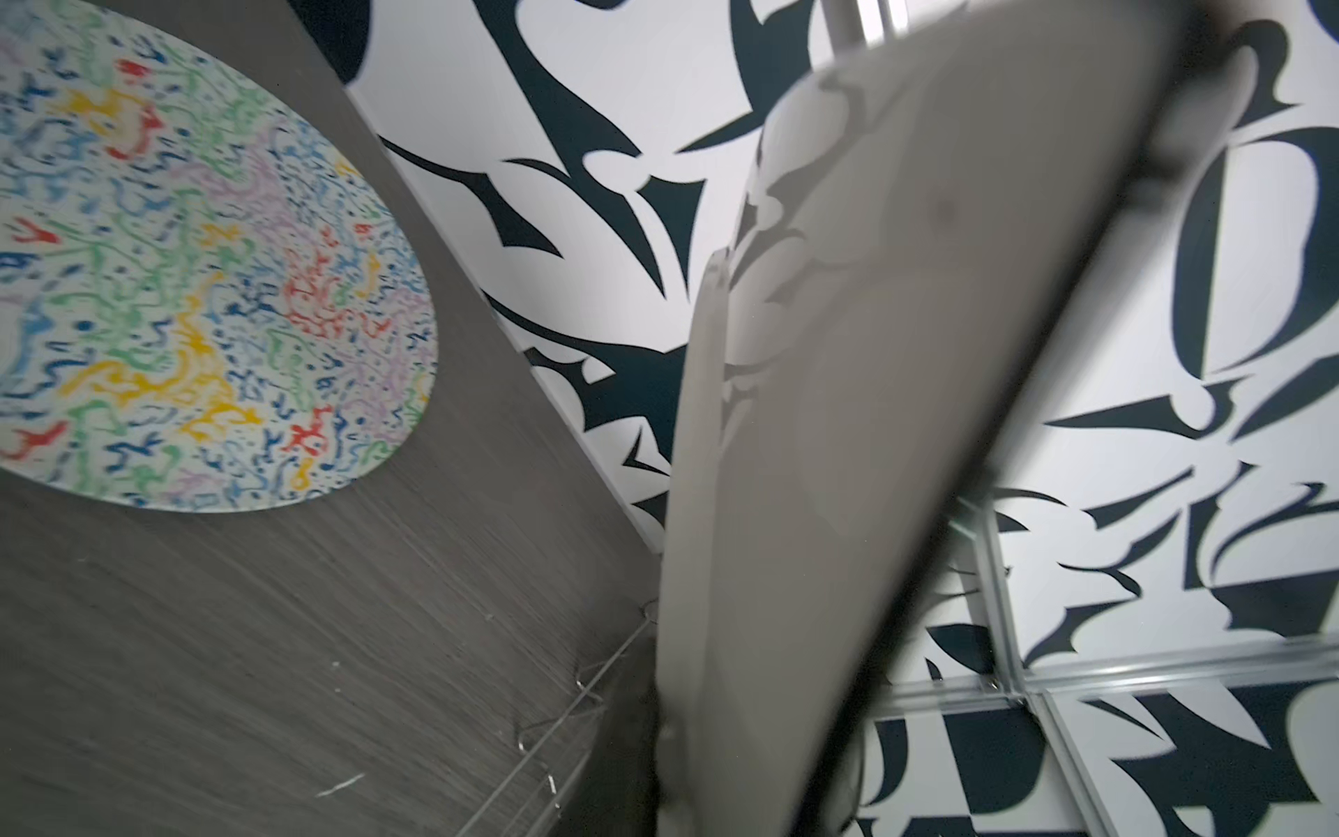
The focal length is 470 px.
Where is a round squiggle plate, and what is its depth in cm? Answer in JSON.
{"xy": [220, 329], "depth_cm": 25.1}
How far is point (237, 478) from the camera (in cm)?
23.9
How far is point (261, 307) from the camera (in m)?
0.272
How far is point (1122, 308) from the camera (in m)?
0.440
